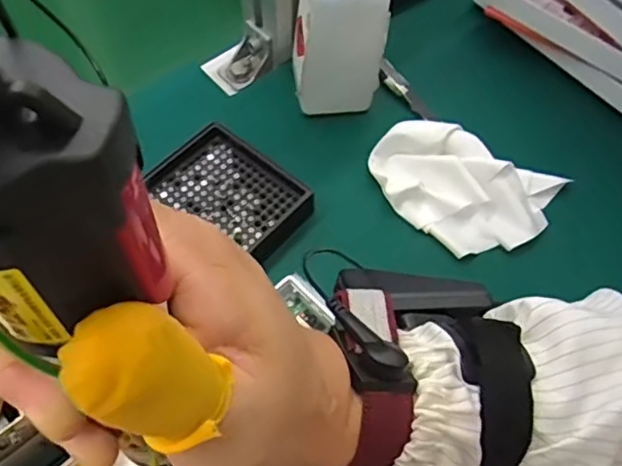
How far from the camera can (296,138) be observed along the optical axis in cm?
44.5

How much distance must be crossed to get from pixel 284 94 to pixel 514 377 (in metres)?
0.298

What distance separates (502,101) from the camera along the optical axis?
1.736ft

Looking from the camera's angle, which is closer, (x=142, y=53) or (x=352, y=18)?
(x=352, y=18)

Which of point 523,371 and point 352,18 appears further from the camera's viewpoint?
point 352,18

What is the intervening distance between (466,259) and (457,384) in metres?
0.184

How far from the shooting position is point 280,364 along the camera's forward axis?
0.524 ft

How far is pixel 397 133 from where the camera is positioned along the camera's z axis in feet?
1.352

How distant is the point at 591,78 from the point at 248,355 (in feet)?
1.315

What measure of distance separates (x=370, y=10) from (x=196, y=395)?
30.4 cm

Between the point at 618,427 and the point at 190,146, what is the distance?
302 millimetres

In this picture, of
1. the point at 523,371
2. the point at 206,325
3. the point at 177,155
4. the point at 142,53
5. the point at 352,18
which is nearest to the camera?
the point at 206,325

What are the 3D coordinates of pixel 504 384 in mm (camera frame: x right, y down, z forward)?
(71, 56, 220)

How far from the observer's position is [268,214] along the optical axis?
1.258 ft

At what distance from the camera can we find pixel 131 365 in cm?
10.4

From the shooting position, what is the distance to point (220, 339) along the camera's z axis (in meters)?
0.154

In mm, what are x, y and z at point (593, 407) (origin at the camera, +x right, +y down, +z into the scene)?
(107, 66, 227)

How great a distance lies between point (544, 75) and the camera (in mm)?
487

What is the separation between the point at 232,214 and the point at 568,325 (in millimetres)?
213

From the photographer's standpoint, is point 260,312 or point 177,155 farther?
point 177,155

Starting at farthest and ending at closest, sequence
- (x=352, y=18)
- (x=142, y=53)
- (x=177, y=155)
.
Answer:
1. (x=142, y=53)
2. (x=177, y=155)
3. (x=352, y=18)

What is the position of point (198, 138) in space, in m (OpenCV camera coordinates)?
(-0.077, -0.065, 0.412)

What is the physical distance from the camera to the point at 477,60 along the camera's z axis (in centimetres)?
52.4
